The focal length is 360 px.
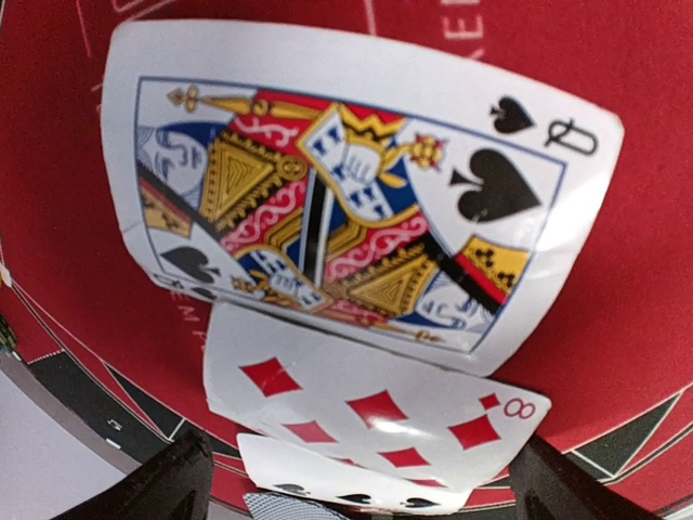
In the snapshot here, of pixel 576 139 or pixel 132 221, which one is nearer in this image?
pixel 576 139

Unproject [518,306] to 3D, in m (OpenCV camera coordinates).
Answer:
(0.030, 0.007, 0.062)

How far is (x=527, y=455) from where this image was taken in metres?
0.081

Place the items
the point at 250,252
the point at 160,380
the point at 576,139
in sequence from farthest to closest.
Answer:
the point at 160,380
the point at 250,252
the point at 576,139

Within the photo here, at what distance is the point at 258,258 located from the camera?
68mm

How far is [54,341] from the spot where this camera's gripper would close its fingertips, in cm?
14.4

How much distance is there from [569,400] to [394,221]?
0.065 meters

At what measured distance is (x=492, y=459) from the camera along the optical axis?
0.087 m

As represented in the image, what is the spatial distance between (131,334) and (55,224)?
0.041 meters

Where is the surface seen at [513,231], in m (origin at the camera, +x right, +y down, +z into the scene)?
(0.025, -0.006, 0.054)

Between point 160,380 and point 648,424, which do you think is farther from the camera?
point 160,380

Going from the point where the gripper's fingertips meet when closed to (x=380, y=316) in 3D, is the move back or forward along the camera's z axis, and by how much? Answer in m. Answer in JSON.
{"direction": "back", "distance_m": 0.023}

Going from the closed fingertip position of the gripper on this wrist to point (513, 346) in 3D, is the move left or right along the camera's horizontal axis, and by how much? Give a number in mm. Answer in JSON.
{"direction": "right", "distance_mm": 31}

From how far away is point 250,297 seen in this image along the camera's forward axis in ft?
0.244

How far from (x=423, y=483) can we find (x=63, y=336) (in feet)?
0.496

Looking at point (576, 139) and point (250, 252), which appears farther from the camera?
point (250, 252)

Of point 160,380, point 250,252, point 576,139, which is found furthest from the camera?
point 160,380

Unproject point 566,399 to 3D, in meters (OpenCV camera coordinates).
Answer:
(0.052, 0.032, 0.076)

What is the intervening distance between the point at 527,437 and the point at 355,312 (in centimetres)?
5.9

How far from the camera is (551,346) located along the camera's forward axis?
0.220 feet

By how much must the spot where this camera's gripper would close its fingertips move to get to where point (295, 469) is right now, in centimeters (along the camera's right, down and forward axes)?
(-2.3, 1.8, 2.2)

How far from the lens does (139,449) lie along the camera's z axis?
7.17 inches

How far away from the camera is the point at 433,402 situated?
0.080 meters

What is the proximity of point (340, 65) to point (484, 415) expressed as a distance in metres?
0.080

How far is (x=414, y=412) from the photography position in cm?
8.2

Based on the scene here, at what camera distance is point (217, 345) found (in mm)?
81

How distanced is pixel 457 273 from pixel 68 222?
9.6cm
